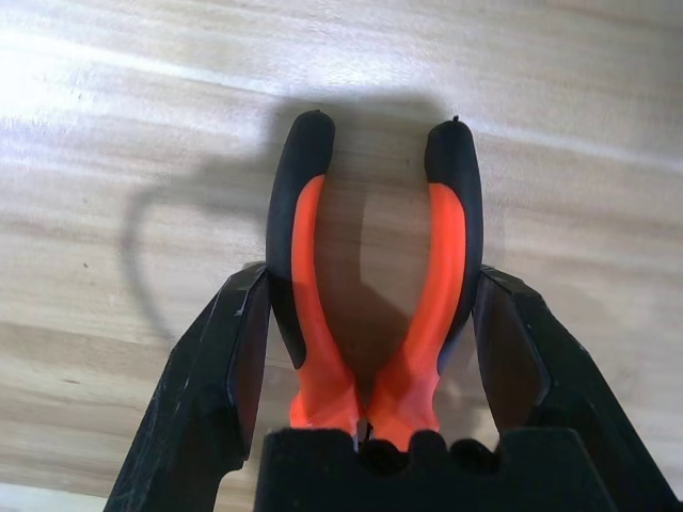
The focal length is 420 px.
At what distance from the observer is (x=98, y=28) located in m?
0.115

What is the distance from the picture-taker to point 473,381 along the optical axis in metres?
0.129

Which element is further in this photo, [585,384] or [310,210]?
[310,210]

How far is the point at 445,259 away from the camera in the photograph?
11.0cm

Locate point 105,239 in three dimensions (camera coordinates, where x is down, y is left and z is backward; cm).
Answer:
(-0.4, 6.8, -12.5)

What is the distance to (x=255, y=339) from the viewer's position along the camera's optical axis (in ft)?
0.326

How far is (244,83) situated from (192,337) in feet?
0.230

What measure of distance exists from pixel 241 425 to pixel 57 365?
0.283 ft

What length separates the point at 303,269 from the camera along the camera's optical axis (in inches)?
4.33

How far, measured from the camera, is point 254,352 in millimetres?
98

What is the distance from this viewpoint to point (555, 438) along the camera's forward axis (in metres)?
0.061

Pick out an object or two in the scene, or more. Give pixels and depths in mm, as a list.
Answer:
- orange-and-black pliers [437,278]: 111 mm

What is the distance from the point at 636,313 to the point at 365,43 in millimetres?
109

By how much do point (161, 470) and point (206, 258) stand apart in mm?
71

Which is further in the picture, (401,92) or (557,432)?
(401,92)

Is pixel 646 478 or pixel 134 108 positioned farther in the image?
pixel 134 108

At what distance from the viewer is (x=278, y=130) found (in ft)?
0.385

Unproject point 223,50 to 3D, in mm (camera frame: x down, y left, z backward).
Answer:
(-55, 30, -115)
